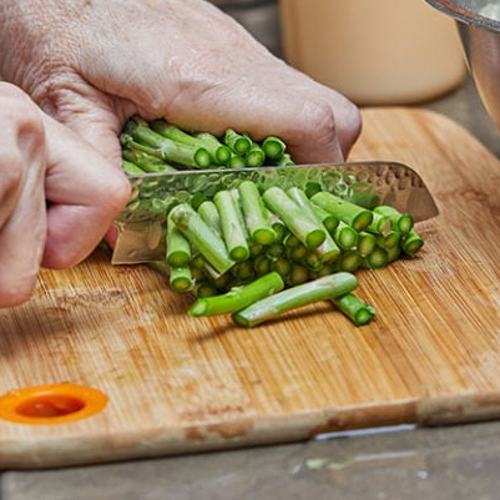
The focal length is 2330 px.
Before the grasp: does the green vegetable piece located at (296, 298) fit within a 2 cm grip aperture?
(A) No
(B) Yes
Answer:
(B)
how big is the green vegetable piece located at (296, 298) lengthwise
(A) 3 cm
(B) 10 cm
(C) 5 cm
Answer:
(C)
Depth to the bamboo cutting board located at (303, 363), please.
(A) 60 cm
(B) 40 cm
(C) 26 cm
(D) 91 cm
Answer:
(D)
